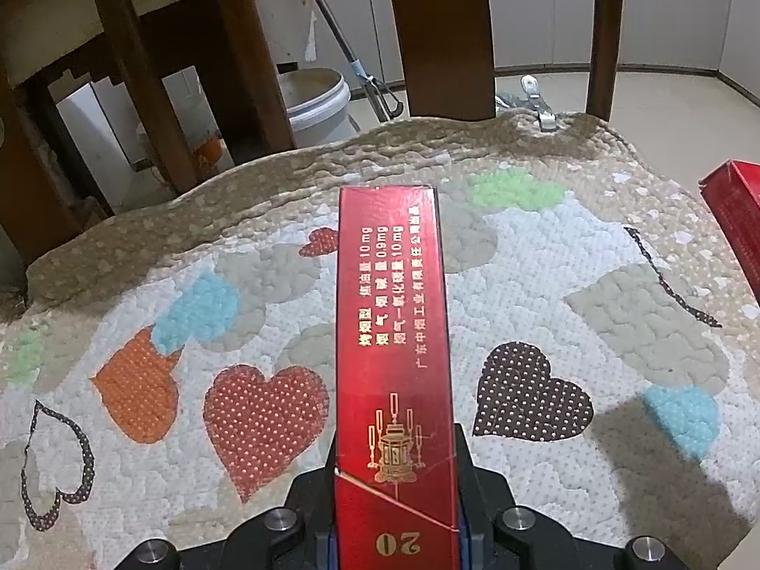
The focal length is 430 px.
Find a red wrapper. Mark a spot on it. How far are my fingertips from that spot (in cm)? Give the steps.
Where the fingertips would meet: pixel (399, 437), depth ≈ 13.1 cm
Red wrapper: pixel (396, 458), depth ≈ 8.0 cm
Ahead = object depth - fingertip depth = 8.0 - 13.1 = -5.1 cm
Right of the fingertips ≈ 0.0 cm
Down from the fingertips ≈ -0.9 cm
Total distance = √(ahead² + right² + down²) = √((-5.1)² + 0.0² + (-0.9)²) = 5.2 cm
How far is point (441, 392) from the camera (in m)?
0.083
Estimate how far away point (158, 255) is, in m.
0.387
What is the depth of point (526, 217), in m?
0.354
